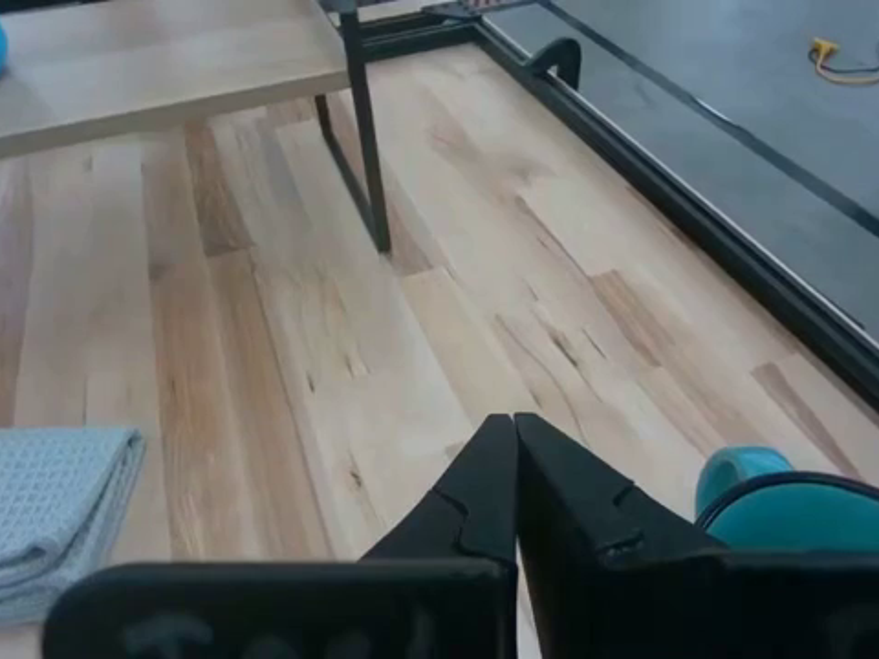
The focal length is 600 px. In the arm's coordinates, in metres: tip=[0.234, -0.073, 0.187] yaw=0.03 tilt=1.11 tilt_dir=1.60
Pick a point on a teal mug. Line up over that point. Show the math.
Teal mug: at (771, 509)
Going straight down, the gripper lands: below the image
Gap right in the image ≈ 0.110 m
Gap up in the image ≈ 0.042 m
Image right, in the arm's axes = (cos(yaw), sin(yaw)) = (cos(0.03), sin(0.03)) = (1.000, 0.030)
Image up, in the arm's axes = (-sin(yaw), cos(yaw)) = (-0.030, 1.000)
Move = gap right · image right + gap up · image up = 0.110 · (1.000, 0.030) + 0.042 · (-0.030, 1.000) = (0.109, 0.045) m
Goal = tip + move = (0.234, -0.073) + (0.109, 0.045) = (0.343, -0.028) m
Distance to move = √(0.109² + 0.045²) = 0.118 m
Lined up before the move (within 0.02 m)? 0.118 ≥ 0.02, so no
